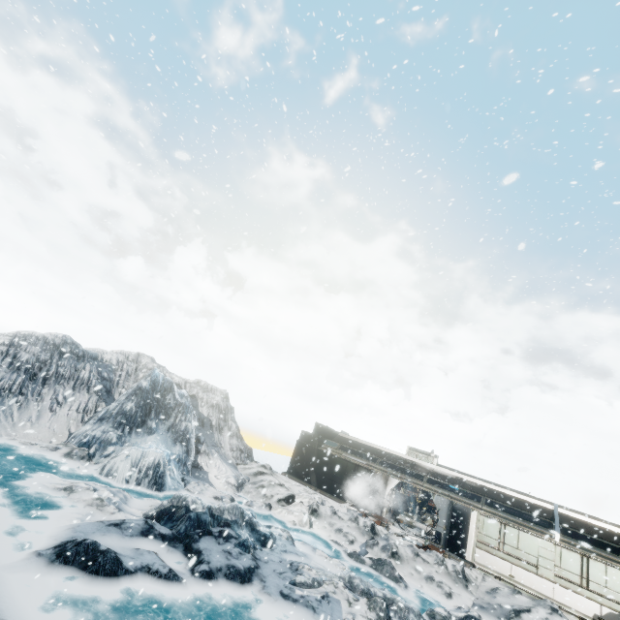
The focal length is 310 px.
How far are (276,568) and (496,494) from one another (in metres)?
17.1

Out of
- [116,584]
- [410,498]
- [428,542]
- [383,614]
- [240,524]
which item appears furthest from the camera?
[410,498]

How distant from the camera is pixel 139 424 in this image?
18938mm

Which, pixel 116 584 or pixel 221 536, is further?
pixel 221 536

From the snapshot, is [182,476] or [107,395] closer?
[182,476]

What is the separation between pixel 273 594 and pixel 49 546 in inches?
250

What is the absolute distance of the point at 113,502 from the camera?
1132 cm

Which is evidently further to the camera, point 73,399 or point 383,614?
point 73,399

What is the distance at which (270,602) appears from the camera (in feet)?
30.1

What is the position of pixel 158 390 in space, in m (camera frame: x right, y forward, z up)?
(-10.70, 21.88, -5.71)

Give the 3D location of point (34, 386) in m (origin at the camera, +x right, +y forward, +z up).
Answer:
(-15.41, 17.33, -4.25)

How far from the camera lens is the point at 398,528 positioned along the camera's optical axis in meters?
20.2

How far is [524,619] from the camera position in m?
13.3

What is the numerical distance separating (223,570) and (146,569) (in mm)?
2356

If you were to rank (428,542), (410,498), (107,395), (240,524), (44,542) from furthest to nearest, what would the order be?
(410,498)
(107,395)
(428,542)
(240,524)
(44,542)

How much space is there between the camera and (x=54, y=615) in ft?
20.8

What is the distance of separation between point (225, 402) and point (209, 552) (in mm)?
17507

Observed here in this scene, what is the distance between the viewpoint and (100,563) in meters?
7.73

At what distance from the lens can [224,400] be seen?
27.1 meters

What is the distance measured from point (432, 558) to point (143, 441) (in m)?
17.1

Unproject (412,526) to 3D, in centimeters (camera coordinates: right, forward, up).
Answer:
(836, 2534, -1770)

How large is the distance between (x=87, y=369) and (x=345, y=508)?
782 inches

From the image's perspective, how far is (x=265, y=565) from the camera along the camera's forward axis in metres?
11.1
